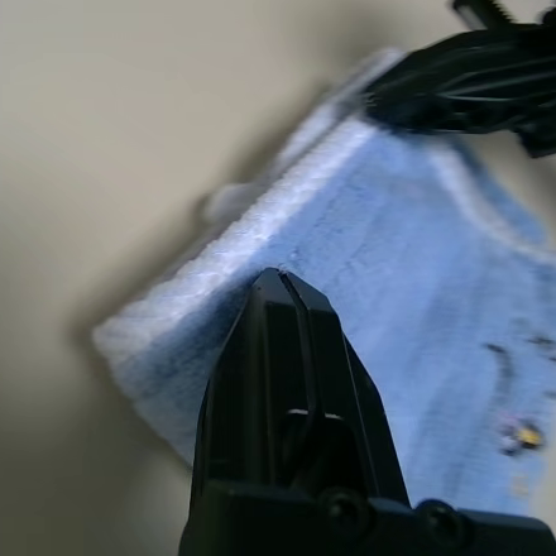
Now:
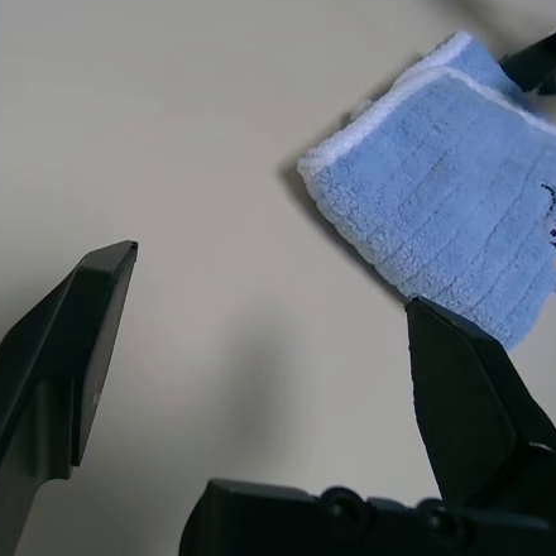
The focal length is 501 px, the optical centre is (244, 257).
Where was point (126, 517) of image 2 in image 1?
out of view
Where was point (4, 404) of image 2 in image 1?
on the gripper
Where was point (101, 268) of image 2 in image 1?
on the gripper
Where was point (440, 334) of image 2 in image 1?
on the gripper
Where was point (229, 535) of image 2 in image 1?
on the gripper
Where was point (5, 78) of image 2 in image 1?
out of view
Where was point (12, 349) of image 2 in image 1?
on the gripper
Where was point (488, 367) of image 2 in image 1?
on the gripper
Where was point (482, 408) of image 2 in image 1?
on the gripper
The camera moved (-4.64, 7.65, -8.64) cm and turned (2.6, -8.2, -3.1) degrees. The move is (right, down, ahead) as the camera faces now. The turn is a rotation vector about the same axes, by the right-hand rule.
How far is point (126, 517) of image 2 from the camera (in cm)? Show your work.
Same point in image 1: out of view, so can't triangulate
Depth ≈ 14.6 cm
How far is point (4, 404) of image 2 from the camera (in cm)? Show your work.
Same point in image 1: it moves with the camera, so can't triangulate
Depth ≈ 7.0 cm
